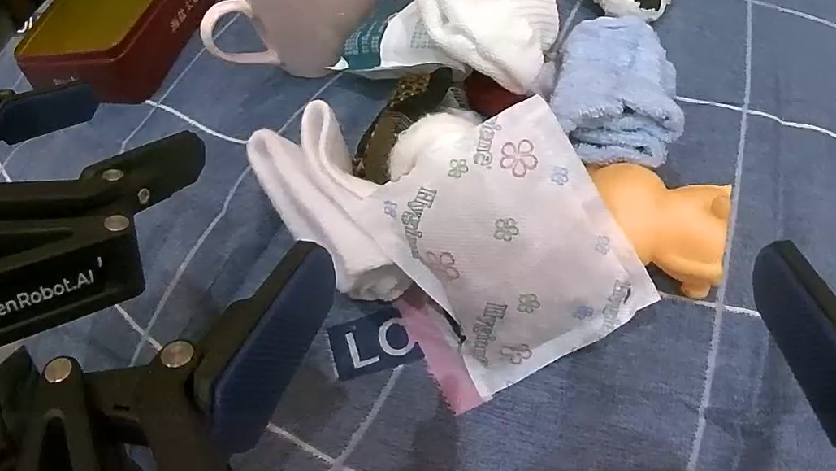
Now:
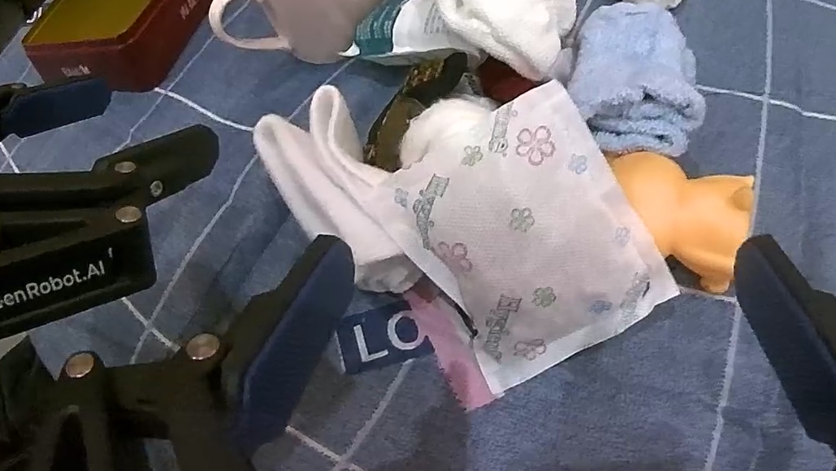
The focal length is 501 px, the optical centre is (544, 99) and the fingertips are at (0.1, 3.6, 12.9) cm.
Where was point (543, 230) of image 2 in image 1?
[527, 240]
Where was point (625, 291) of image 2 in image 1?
[607, 297]
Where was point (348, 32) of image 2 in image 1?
[336, 46]
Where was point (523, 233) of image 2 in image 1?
[507, 242]
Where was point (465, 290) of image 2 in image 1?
[452, 298]
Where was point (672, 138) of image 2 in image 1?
[651, 149]
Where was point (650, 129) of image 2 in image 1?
[630, 141]
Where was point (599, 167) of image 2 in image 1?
[580, 179]
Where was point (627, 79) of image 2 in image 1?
[607, 92]
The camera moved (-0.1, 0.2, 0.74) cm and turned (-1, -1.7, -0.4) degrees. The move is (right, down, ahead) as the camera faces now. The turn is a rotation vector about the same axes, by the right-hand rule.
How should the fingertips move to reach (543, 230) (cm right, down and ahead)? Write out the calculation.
In image 1: (527, 240)
Lens distortion: small
With the camera's turn undone = (527, 240) rotated by (1, 1.7, 0.4) degrees = (541, 230)
Shift in x = 541 - 543 = -2 px, too small to triangulate
Depth ~ 16.8 cm
Right of the camera = (x - centre x) * depth / focal length = (543 - 544) * 16.8 / 501 = 0.0 cm
Down from the camera = (y - centre y) * depth / focal length = (230 - 99) * 16.8 / 501 = 4.4 cm
Offset = (right, down, depth) - fingertips = (0.0, 4.4, 16.8) - (0.1, 3.6, 12.9) = (-0.1, 0.8, 3.9) cm
Would the fingertips close on that exact spot? no
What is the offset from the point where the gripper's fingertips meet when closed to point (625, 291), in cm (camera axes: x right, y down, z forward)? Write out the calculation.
In image 1: (607, 297)
Lens distortion: small
With the camera's turn undone = (607, 297) rotated by (1, 1.7, 0.4) degrees = (620, 288)
Shift in x = 620 - 625 = -5 px, too small to triangulate
Depth ~ 17.8 cm
Right of the camera ~ 3.1 cm
Down from the camera ~ 7.3 cm
Offset = (right, down, depth) - fingertips = (3.1, 7.3, 17.8) - (0.1, 3.6, 12.9) = (3.0, 3.7, 4.9) cm
Would the fingertips close on that exact spot? no
